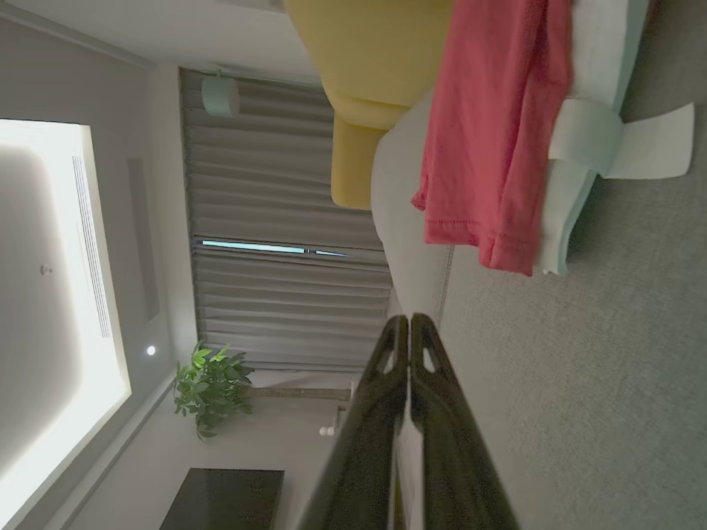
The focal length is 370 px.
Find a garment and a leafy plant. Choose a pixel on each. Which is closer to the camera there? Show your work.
Garment: at (505, 76), depth ≈ 17.2 cm
Leafy plant: at (212, 381), depth ≈ 326.7 cm
Depths: 17.2 < 326.7
Closer to the camera: garment
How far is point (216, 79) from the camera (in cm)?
270.2
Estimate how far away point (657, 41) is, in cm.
14.1
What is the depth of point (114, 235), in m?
2.942
